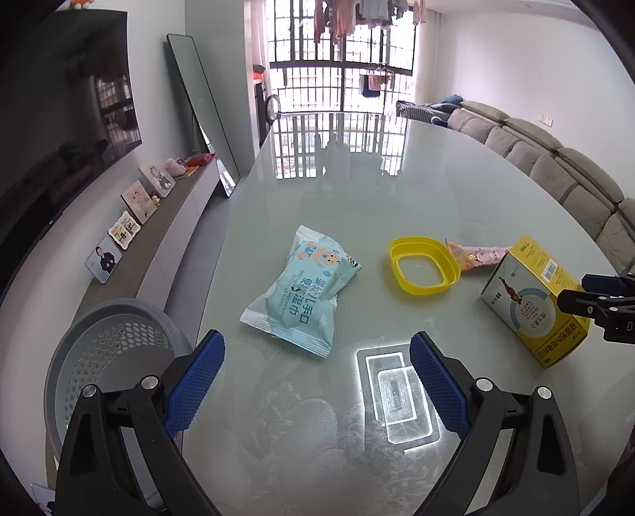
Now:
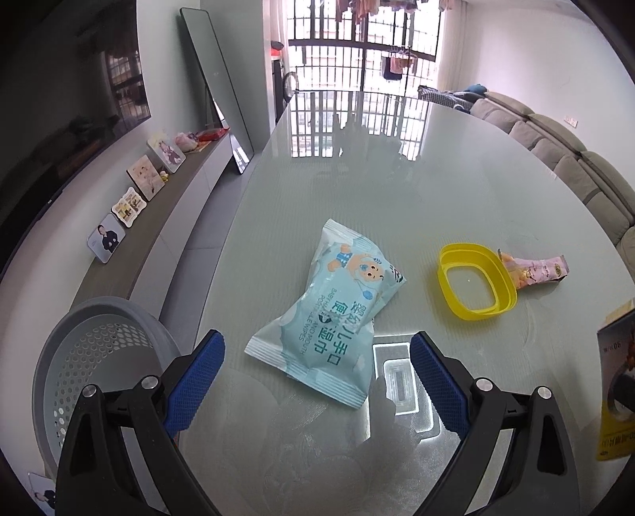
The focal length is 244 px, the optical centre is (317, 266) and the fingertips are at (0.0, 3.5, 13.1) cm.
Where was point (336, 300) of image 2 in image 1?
[304, 277]
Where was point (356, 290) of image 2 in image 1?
[318, 271]
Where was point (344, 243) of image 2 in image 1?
[311, 241]
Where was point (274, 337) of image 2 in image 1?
[261, 308]
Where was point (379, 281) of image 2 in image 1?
[337, 265]
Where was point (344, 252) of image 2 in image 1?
[310, 246]
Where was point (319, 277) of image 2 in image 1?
[292, 263]
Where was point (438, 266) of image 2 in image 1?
[390, 256]
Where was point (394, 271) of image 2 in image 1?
[350, 259]
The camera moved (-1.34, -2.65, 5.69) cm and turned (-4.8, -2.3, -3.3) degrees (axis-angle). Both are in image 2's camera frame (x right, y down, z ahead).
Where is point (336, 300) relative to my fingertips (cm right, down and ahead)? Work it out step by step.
Match in image 1: (304, 277)
Lens distortion: small
Corrected for the turn = (304, 277) rotated by (4.8, 2.3, 3.3) degrees = (314, 256)
Shift in y = 256 - 300 = -44 px
Pixels from centre = 256 - 266 = -10 px
Depth = (focal length * move down - pixels from centre * move ahead) / shift = (244 * (-2.65) - (-10) * 5.69) / (-44) = (-646.6 - (-56.9)) / (-44) = -589.7 / (-44) = 13.4 cm
Right of the camera = (x - centre x) * depth / focal length = (336 - 317) * 13.4 / 244 = 1.0 cm
Down from the camera = (y - centre y) * depth / focal length = (300 - 266) * 13.4 / 244 = 1.9 cm
Offset = (right, down, depth) - fingertips = (1.0, 1.9, 13.4) - (0.0, 3.5, 13.1) = (1.0, -1.6, 0.3) cm
Between the fingers? maybe
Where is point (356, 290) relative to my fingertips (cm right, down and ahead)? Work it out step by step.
Match in image 1: (318, 271)
Lens distortion: small
Corrected for the turn = (318, 271) rotated by (4.8, 2.3, 3.3) degrees = (328, 251)
Shift in y = 251 - 290 = -39 px
Pixels from centre = 251 - 266 = -15 px
Depth = (focal length * move down - pixels from centre * move ahead) / shift = (244 * (-2.65) - (-15) * 5.69) / (-39) = (-646.6 - (-85.35)) / (-39) = -561.25 / (-39) = 14.4 cm
Right of the camera = (x - centre x) * depth / focal length = (356 - 317) * 14.4 / 244 = 2.3 cm
Down from the camera = (y - centre y) * depth / focal length = (290 - 266) * 14.4 / 244 = 1.4 cm
Offset = (right, down, depth) - fingertips = (2.3, 1.4, 14.4) - (0.0, 3.5, 13.1) = (2.3, -2.1, 1.3) cm
Between the fingers? no
